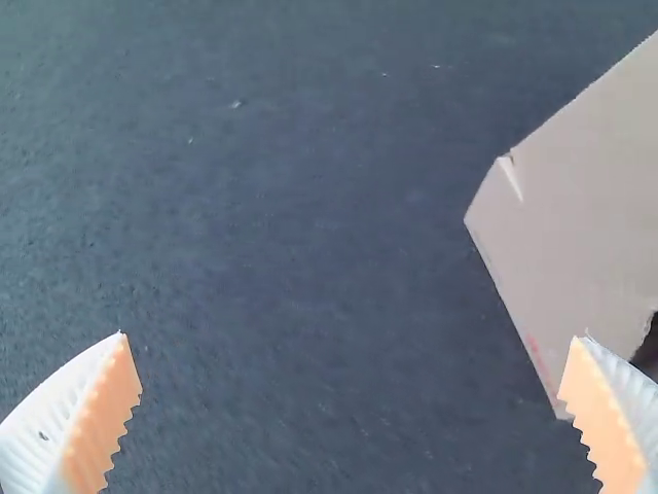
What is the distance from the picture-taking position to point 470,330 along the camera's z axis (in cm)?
30.2

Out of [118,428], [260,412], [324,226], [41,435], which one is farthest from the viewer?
[324,226]

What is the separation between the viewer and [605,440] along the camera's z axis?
99mm

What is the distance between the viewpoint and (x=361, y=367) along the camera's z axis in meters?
0.296

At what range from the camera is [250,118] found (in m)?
0.332

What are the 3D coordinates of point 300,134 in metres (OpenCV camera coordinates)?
(-0.032, -0.073, 0.330)

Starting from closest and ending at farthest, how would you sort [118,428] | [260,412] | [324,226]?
[118,428] < [260,412] < [324,226]

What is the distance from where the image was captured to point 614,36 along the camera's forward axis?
1.176 ft

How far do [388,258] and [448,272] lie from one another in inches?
1.35

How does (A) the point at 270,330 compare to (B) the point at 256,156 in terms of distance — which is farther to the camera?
(B) the point at 256,156

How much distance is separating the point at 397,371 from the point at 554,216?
4.92 inches

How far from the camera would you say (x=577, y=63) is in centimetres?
34.9

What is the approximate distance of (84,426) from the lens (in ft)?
0.306

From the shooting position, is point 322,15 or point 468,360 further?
point 322,15

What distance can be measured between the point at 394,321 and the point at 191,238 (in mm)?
123

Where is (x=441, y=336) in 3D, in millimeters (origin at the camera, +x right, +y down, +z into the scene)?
(47, 42, 301)

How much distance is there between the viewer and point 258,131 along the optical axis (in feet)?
1.083

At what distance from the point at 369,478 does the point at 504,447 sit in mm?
75

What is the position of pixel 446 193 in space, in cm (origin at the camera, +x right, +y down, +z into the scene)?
(5.3, -3.6, 32.2)

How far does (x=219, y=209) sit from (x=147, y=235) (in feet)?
0.152

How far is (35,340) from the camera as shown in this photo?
0.967 ft

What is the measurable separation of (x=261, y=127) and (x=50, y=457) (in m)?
0.274

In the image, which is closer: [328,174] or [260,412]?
[260,412]
